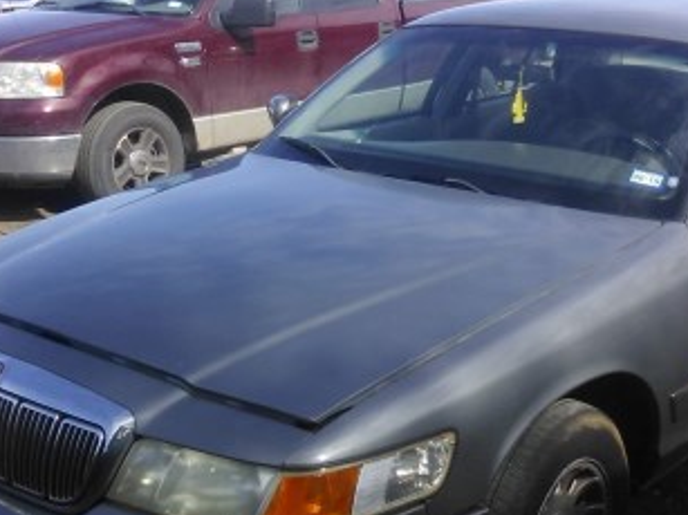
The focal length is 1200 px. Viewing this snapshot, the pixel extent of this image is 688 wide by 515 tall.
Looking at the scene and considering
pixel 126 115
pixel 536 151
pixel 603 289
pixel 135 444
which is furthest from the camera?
pixel 126 115

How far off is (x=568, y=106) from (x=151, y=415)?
75.8 inches

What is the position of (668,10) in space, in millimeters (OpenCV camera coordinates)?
(1169, -891, 4264)

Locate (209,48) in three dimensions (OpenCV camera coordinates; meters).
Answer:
(-0.92, -1.45, 8.39)

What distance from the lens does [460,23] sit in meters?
4.44

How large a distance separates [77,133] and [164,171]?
784 mm

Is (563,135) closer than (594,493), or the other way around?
(594,493)

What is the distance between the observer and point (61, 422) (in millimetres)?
2662

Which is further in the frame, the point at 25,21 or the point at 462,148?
the point at 25,21

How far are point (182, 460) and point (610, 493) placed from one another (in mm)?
1218

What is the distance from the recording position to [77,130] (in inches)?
307

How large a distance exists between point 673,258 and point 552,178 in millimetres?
520

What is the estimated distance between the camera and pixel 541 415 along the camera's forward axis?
2.88m

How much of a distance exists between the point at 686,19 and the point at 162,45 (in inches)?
185

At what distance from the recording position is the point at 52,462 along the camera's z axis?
2.67 meters

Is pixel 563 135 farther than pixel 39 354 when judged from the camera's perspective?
Yes

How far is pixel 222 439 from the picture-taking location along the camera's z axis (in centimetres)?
251

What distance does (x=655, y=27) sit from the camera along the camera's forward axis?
13.3 feet

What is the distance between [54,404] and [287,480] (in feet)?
1.92

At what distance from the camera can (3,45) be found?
784 centimetres

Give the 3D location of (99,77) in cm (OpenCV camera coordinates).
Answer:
(-157, -116, 785)

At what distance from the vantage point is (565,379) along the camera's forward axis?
9.56 ft

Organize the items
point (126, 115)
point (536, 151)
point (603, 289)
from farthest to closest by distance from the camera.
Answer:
1. point (126, 115)
2. point (536, 151)
3. point (603, 289)
